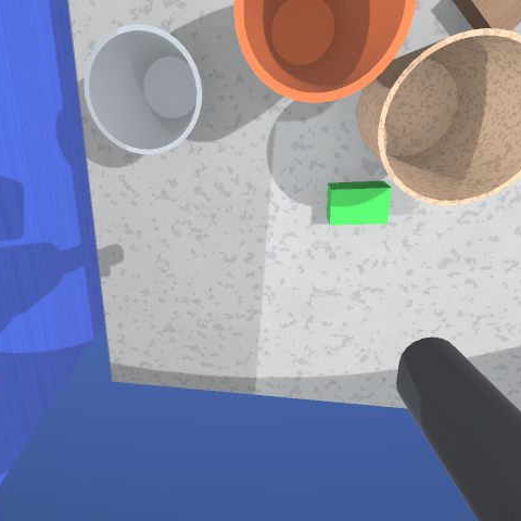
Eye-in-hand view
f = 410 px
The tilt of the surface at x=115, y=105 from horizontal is 82°.
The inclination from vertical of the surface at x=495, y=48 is 4°.
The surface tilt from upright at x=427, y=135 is 90°.
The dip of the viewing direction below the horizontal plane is 65°.
